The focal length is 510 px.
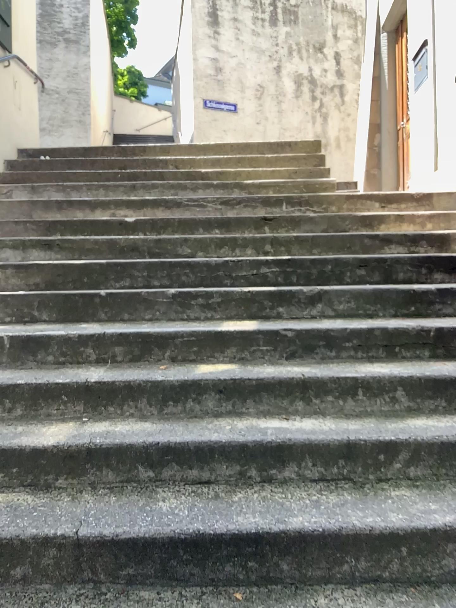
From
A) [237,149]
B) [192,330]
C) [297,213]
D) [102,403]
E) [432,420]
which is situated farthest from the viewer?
[237,149]

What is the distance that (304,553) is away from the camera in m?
1.45

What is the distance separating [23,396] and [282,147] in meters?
3.56

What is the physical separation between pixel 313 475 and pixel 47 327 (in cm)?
148

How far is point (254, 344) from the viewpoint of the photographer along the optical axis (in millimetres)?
2381

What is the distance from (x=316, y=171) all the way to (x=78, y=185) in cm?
203

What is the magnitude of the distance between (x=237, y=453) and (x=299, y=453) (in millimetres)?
216

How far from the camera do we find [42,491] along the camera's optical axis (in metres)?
1.67

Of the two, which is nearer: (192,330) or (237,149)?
(192,330)

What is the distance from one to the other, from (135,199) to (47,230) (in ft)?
2.39

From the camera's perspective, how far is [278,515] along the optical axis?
1.50 metres

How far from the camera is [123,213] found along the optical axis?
12.0ft

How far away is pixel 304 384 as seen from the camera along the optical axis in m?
2.09

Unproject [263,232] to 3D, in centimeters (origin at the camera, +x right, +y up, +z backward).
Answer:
(23, 45, -334)

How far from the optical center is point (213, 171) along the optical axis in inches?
175

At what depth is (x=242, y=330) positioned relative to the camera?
8.13 ft

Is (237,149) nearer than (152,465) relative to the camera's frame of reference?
No

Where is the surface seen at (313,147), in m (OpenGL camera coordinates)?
(0.79, 1.45, -4.79)

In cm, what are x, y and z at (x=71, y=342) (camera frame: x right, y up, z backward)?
(-75, -19, -241)

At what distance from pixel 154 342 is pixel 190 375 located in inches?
13.7

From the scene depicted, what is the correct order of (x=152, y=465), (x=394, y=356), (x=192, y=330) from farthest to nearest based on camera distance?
(x=192, y=330) > (x=394, y=356) > (x=152, y=465)

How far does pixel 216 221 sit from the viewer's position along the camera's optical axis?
353cm

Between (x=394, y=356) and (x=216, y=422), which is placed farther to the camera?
(x=394, y=356)
